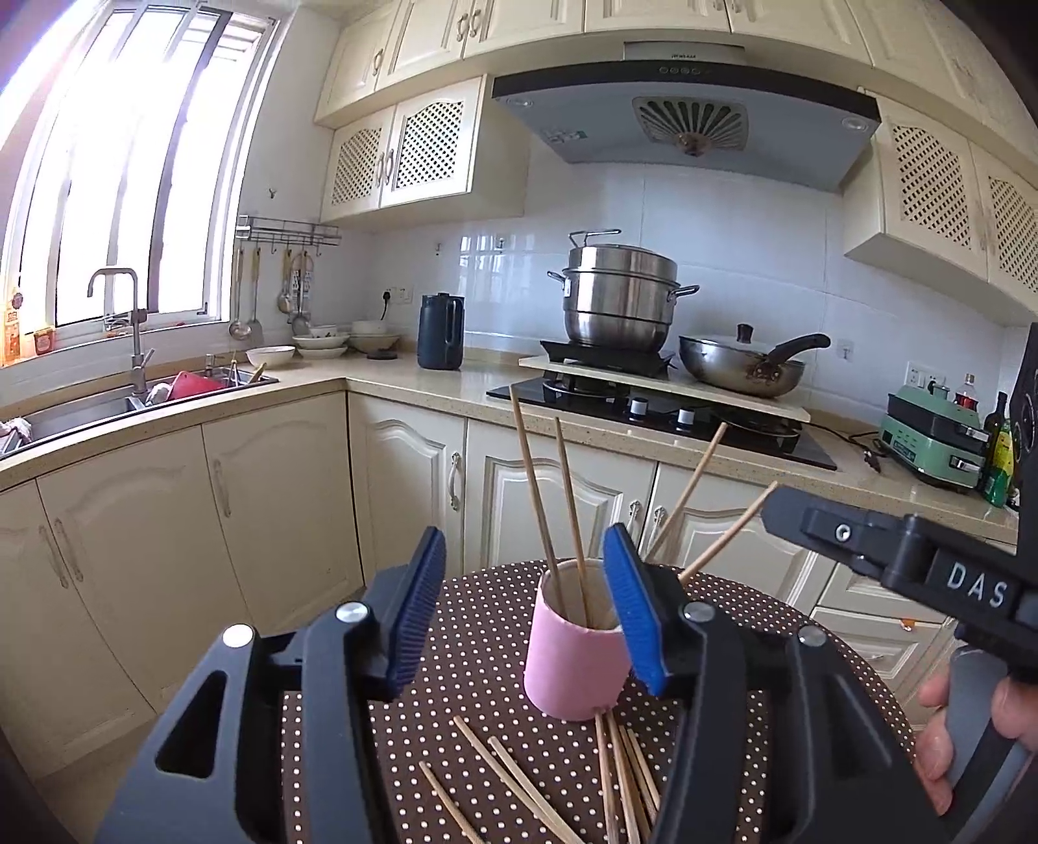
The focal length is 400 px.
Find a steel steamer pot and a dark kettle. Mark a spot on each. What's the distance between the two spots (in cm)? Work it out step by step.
Steel steamer pot: at (621, 294), depth ≈ 82.8 cm
Dark kettle: at (441, 321), depth ≈ 112.4 cm
Gap in the image plane ≈ 45.7 cm
Depth gap = 112.4 - 82.8 = 29.6 cm
Total distance = √(gap in the image plane² + depth gap²) = √(45.7² + 29.6²) = 54.4 cm
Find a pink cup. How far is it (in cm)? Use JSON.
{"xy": [578, 669], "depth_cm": 22.8}
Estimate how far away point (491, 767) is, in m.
0.20
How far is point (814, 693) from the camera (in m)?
0.05
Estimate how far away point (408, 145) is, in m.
1.03
